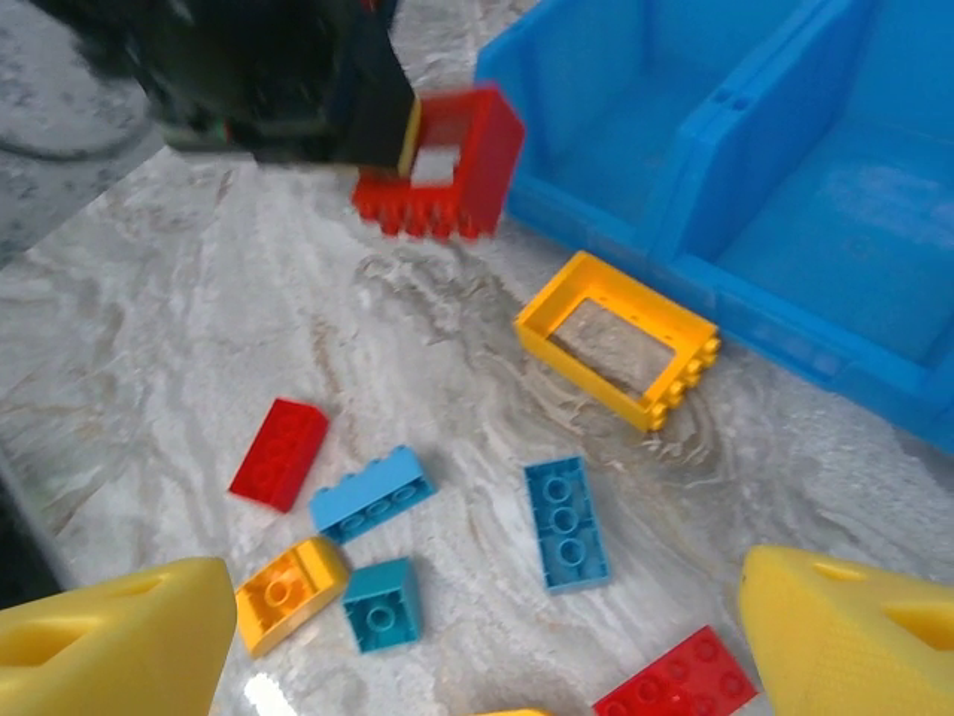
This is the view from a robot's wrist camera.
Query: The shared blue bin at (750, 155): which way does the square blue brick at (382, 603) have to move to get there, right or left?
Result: Right
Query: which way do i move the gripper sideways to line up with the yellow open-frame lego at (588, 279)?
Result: Right
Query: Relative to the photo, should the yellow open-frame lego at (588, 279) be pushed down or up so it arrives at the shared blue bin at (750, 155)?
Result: Up
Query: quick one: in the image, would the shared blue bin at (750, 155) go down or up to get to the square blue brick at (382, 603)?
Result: Down
